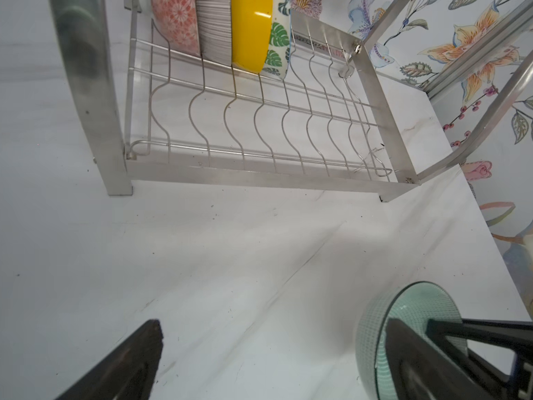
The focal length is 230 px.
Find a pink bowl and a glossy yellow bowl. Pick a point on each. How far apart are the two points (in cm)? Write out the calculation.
Pink bowl: at (175, 16), depth ≈ 22.6 cm
Glossy yellow bowl: at (246, 52), depth ≈ 27.0 cm
Gap in the image plane ≈ 6.5 cm
Depth gap = 27.0 - 22.6 = 4.4 cm
Distance = √(gap in the image plane² + depth gap²) = √(6.5² + 4.4²) = 7.8 cm
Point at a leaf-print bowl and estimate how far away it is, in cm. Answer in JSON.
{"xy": [276, 64], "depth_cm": 28.7}
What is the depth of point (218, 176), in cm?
21.4
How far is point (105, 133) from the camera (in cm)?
15.4
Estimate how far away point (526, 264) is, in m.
0.504
